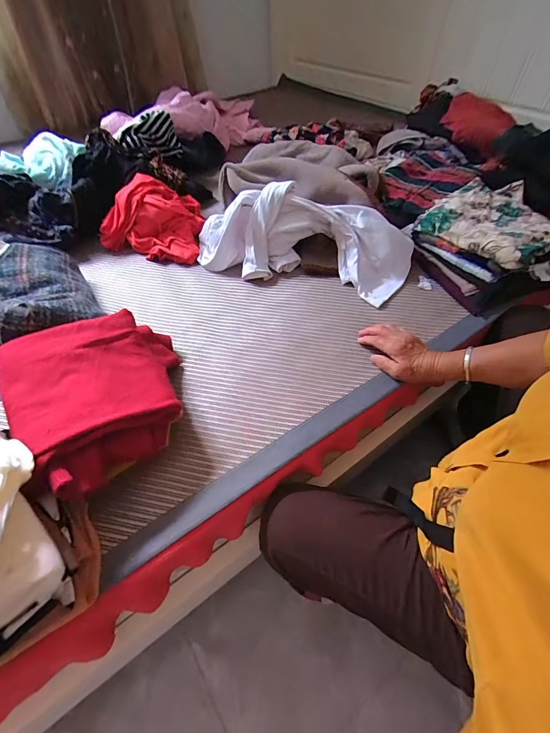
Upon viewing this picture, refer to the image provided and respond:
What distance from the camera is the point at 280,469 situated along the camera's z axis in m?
0.45

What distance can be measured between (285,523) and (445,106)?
1123 millimetres

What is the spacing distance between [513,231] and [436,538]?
551mm

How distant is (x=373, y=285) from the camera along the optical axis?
69.0cm

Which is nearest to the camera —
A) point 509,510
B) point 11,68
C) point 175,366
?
point 509,510

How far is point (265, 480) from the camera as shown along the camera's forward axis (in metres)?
0.44

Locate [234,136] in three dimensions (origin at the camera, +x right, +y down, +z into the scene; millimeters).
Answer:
(-145, -827, 1138)

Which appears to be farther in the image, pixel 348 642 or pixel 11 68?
pixel 11 68

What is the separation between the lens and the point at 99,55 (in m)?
1.11

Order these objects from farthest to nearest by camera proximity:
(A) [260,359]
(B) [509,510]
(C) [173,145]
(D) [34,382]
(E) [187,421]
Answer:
(C) [173,145], (A) [260,359], (E) [187,421], (D) [34,382], (B) [509,510]

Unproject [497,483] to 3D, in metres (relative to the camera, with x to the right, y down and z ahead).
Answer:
(0.177, 0.093, 0.250)

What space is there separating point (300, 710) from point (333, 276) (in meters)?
0.85

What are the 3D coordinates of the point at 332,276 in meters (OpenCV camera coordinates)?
(0.128, -0.201, 0.708)

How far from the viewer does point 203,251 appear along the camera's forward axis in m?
0.78

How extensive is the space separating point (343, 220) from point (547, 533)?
2.068 feet

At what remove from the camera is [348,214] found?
674mm

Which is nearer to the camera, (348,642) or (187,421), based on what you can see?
(187,421)

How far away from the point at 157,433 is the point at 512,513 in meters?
0.39

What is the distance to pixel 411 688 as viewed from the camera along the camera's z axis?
61.0 cm

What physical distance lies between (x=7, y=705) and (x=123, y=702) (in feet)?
1.06

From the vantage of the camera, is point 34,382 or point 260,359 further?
point 260,359

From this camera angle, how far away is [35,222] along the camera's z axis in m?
0.74

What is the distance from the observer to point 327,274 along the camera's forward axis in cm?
70.7
